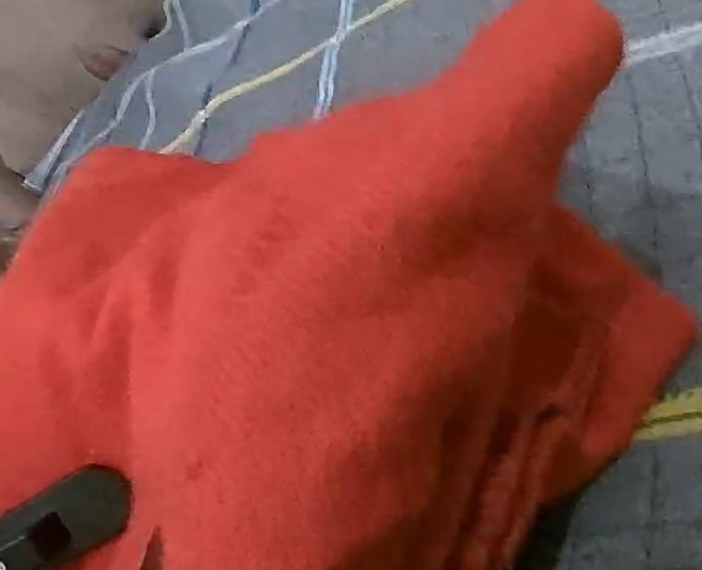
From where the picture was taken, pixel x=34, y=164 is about 0.78 metres away.
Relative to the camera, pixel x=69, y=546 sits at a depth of 0.14 metres.
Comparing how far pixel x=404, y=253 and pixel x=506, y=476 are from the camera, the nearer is pixel x=404, y=253.
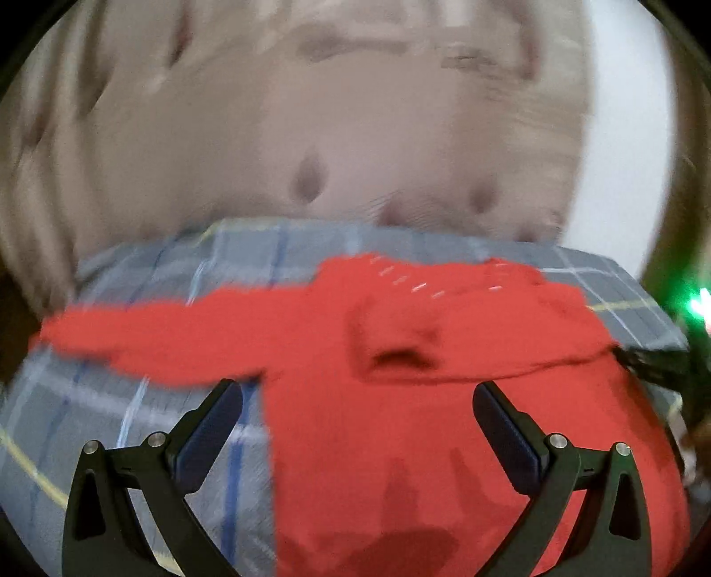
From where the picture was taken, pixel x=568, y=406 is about 0.17 metres away.
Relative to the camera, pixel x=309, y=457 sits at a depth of 0.14 metres.
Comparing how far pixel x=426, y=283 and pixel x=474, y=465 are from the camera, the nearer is pixel x=474, y=465.
